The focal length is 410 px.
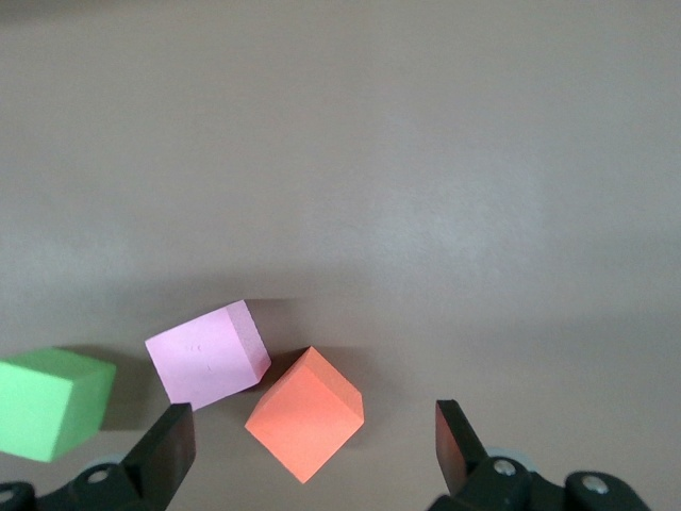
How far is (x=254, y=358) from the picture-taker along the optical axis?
0.305m

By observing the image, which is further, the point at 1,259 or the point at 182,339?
the point at 1,259

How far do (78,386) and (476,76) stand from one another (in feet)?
1.310

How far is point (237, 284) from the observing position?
348 mm

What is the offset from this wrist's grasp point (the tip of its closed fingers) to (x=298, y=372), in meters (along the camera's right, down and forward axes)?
(-0.021, 0.021, 0.126)

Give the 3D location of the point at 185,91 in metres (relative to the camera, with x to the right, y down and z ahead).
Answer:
(-0.135, -0.142, 0.350)

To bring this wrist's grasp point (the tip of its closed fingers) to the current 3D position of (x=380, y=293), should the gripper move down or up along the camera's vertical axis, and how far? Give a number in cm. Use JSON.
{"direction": "up", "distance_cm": 2.9}

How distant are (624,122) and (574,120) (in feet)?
0.142

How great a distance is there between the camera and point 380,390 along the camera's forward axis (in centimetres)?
34.7

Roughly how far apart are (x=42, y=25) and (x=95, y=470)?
40.4 centimetres

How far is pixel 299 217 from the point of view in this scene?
1.144 ft

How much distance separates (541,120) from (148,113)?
1.103 ft

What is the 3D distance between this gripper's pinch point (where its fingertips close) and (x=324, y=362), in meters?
0.172

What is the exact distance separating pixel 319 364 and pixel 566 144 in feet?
0.913

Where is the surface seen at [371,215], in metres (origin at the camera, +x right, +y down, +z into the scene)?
(0.024, -0.035, 0.349)

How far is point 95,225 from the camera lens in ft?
1.142

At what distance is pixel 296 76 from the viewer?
0.351 meters

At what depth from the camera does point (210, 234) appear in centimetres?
34.8

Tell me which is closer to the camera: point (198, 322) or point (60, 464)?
point (198, 322)

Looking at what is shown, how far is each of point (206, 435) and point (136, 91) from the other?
30.0 centimetres

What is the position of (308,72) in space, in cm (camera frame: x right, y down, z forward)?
(-3.0, -15.7, 35.1)

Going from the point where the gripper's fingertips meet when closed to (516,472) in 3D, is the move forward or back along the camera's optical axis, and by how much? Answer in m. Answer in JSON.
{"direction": "back", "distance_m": 0.063}

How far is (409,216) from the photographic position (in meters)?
0.349

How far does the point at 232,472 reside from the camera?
0.347 metres
